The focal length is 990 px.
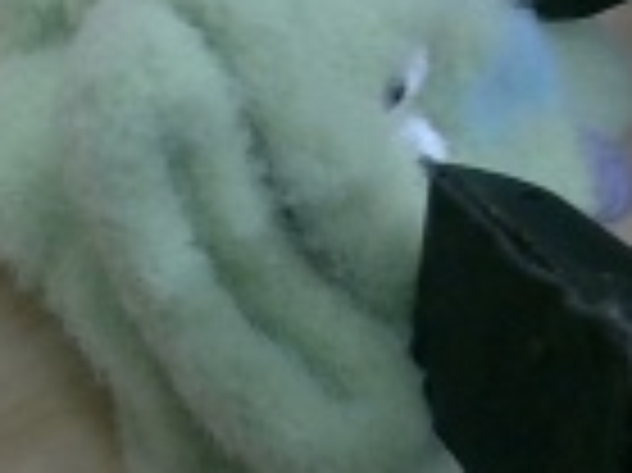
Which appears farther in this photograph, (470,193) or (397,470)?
(397,470)

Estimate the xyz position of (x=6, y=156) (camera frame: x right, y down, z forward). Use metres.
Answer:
(-0.039, -0.010, 0.120)

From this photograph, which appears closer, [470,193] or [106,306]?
[470,193]

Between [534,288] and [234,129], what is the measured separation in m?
0.042

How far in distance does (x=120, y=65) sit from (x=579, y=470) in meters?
0.061

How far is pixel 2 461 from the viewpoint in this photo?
124 millimetres

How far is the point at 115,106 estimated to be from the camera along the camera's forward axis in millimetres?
108

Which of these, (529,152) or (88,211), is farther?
(529,152)

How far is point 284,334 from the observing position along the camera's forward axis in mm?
119

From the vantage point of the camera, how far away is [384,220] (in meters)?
0.108

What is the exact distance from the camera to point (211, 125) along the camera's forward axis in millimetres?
111

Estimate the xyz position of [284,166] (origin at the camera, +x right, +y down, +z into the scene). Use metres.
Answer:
(-0.004, -0.008, 0.115)

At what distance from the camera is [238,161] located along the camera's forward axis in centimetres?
11.3

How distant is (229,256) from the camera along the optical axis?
116mm

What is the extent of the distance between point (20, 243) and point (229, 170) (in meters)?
0.030

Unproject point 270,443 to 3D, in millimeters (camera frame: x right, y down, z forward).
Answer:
(-6, 24, 118)

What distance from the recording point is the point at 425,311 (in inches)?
4.00

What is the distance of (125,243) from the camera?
0.112 metres

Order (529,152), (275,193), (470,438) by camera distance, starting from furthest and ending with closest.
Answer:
(529,152)
(275,193)
(470,438)

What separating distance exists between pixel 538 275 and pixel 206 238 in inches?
1.69

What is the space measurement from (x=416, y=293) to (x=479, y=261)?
1.3 cm

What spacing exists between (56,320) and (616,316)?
8.2 centimetres

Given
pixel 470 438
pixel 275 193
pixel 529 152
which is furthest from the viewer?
pixel 529 152
